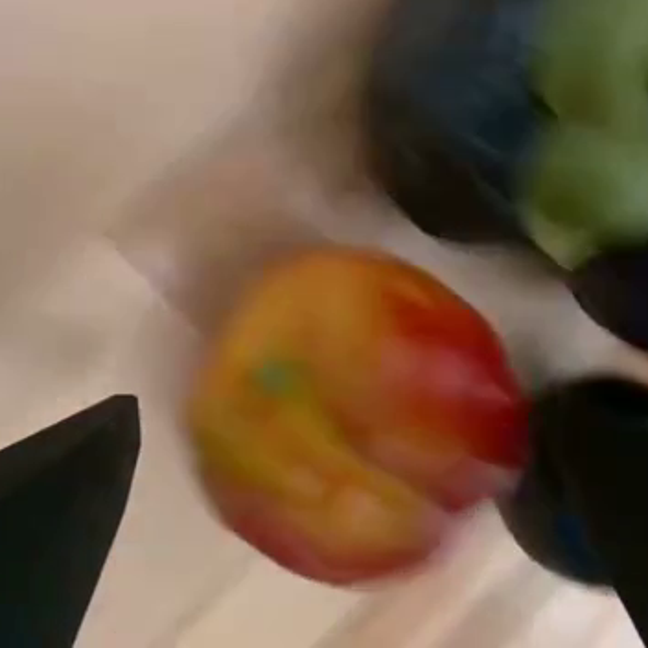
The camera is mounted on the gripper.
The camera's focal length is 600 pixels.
Along the hand's own axes, what displacement gets it to the red-and-yellow fruit in metres? 0.002 metres to the left / 0.005 metres up / 0.008 metres back
